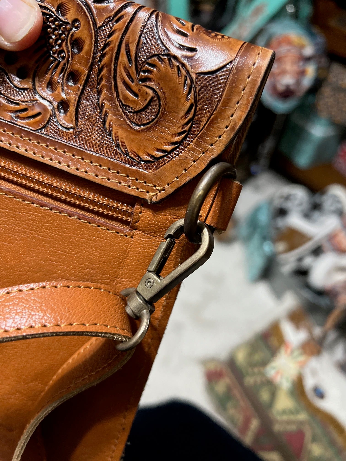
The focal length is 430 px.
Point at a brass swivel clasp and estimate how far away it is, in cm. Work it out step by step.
Pixel: (163, 252)
Endpoints: (120, 349), (228, 163)
Span in the image = sqrt((228 - 120)^2 + (349 - 163)^2) = 215 px
Actual span: about 6.4 cm
Depth = focal length * actual span / span in the image = 430 * 6.4 / 215 = 12.8 cm
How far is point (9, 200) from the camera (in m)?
0.141
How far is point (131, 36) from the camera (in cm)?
12.8
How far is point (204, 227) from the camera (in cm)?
12.7
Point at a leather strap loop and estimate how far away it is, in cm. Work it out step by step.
Pixel: (221, 204)
Endpoints: (210, 225), (232, 179)
Span in the image = sqrt((232 - 210)^2 + (225 - 179)^2) = 51 px
Actual span: about 1.6 cm
Depth = focal length * actual span / span in the image = 430 * 1.6 / 51 = 13.5 cm
